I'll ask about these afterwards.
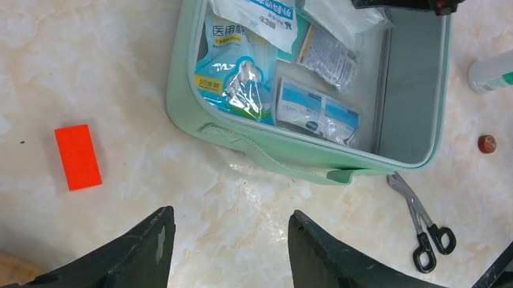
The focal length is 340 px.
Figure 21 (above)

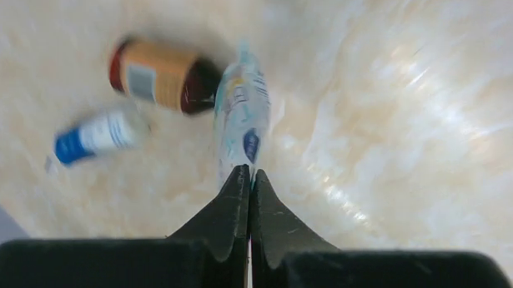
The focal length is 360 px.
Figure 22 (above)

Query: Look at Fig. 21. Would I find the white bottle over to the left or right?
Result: Right.
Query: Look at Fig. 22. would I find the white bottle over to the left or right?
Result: Left.
